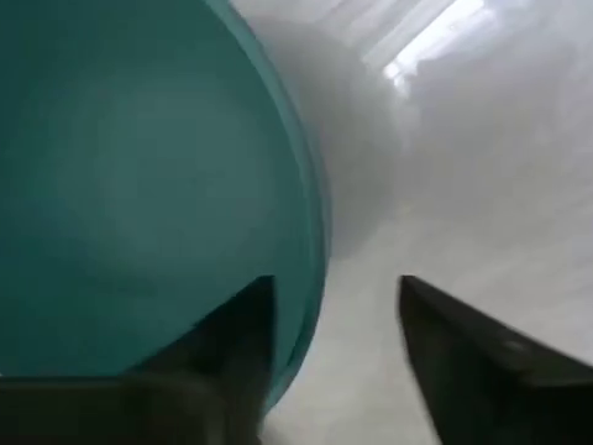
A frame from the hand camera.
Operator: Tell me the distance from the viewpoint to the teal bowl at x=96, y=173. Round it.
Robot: 18 centimetres or so.
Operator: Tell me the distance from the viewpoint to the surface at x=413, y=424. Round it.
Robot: 19 centimetres or so.
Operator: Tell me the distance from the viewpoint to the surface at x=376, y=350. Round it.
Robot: 18 centimetres or so.
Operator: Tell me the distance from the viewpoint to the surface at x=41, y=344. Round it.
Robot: 16 centimetres or so.
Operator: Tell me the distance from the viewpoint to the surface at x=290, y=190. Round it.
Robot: 15 centimetres or so.
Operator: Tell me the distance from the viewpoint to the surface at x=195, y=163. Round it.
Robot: 17 centimetres or so.
